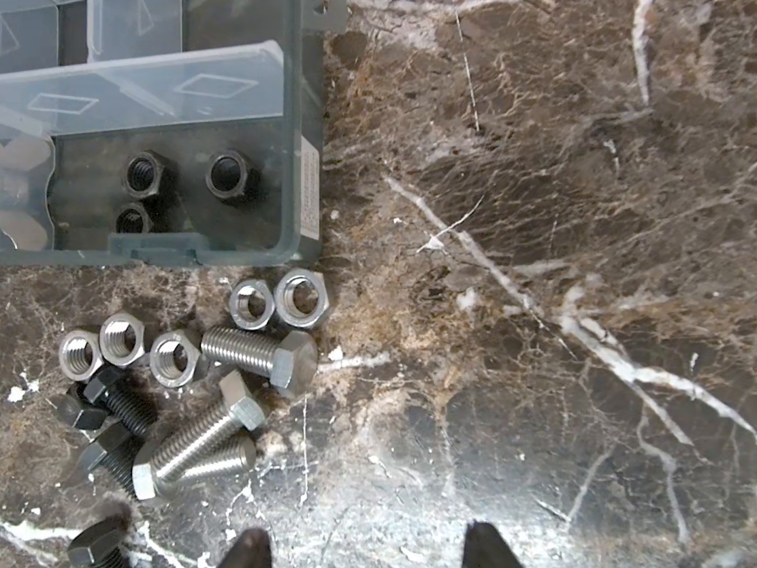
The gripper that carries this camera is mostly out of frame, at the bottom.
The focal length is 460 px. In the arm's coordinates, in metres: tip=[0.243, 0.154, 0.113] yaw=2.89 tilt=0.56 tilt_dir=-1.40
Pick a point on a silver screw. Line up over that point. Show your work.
Silver screw: pixel (285, 359)
Spot straight below the gripper: (426, 426)
Offset right in the picture ≈ -0.053 m
Offset up in the picture ≈ 0.029 m
Picture right, in the arm's axes = (cos(yaw), sin(yaw)) = (cos(2.89), sin(2.89)) = (-0.969, 0.249)
Picture up, in the arm's axes = (-sin(yaw), cos(yaw)) = (-0.249, -0.969)
Move = offset right × picture right + offset up × picture up = -0.053 × (-0.969, 0.249) + 0.029 × (-0.249, -0.969) = (0.044, -0.041) m
Target = tip + move = (0.243, 0.154) + (0.044, -0.041) = (0.287, 0.113) m
Distance to move = √(0.044² + (-0.041)²) = 0.060 m
Lined up already (within 0.02 m)? 0.060 ≥ 0.02, so no
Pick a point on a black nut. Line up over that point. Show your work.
Black nut: pixel (231, 178)
Spot straight below the gripper: (426, 426)
Offset right in the picture ≈ -0.087 m
Offset up in the picture ≈ 0.104 m
Picture right, in the arm's axes = (cos(yaw), sin(yaw)) = (cos(2.89), sin(2.89)) = (-0.969, 0.249)
Picture up, in the arm's axes = (-sin(yaw), cos(yaw)) = (-0.249, -0.969)
Move = offset right × picture right + offset up × picture up = -0.087 × (-0.969, 0.249) + 0.104 × (-0.249, -0.969) = (0.058, -0.122) m
Target = tip + move = (0.243, 0.154) + (0.058, -0.122) = (0.301, 0.032) m
Distance to move = √(0.058² + (-0.122)²) = 0.135 m
Lined up already (within 0.02 m)? 0.135 ≥ 0.02, so no
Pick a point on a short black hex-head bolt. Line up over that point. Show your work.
Short black hex-head bolt: pixel (94, 552)
Spot straight below the gripper: (426, 426)
Offset right in the picture ≈ -0.148 m
Offset up in the picture ≈ -0.056 m
Picture right, in the arm's axes = (cos(yaw), sin(yaw)) = (cos(2.89), sin(2.89)) = (-0.969, 0.249)
Picture up, in the arm's axes = (-sin(yaw), cos(yaw)) = (-0.249, -0.969)
Move = offset right × picture right + offset up × picture up = -0.148 × (-0.969, 0.249) + (-0.056) × (-0.249, -0.969) = (0.157, 0.017) m
Target = tip + move = (0.243, 0.154) + (0.157, 0.017) = (0.400, 0.171) m
Distance to move = √(0.157² + 0.017²) = 0.158 m
Lined up already (within 0.02 m)? 0.158 ≥ 0.02, so no
